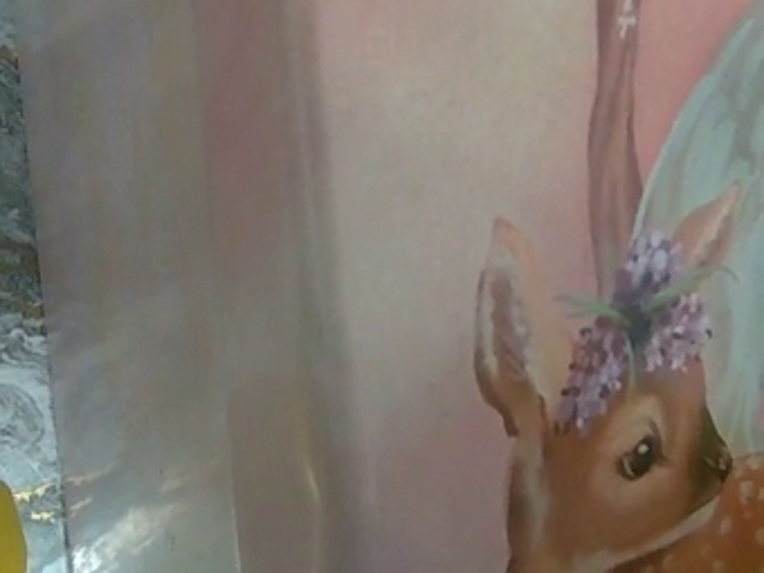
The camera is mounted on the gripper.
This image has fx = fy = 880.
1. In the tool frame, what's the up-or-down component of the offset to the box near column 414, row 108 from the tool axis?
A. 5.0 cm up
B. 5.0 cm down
A
